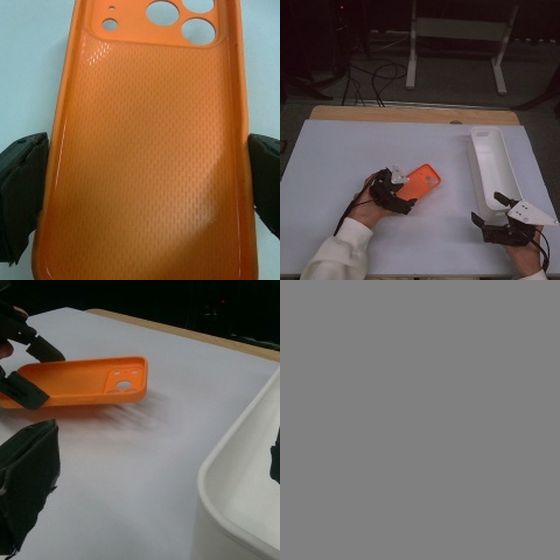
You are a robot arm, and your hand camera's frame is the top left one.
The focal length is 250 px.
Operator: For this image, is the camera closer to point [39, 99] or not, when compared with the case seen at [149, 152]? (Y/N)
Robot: N
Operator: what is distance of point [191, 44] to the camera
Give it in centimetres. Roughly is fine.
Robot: ~11 cm
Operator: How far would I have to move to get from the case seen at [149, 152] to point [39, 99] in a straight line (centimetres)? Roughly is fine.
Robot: ~9 cm
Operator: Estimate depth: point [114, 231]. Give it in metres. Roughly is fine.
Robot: ~0.09 m
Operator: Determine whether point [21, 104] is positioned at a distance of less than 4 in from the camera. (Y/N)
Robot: N
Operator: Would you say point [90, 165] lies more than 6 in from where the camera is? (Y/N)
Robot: N
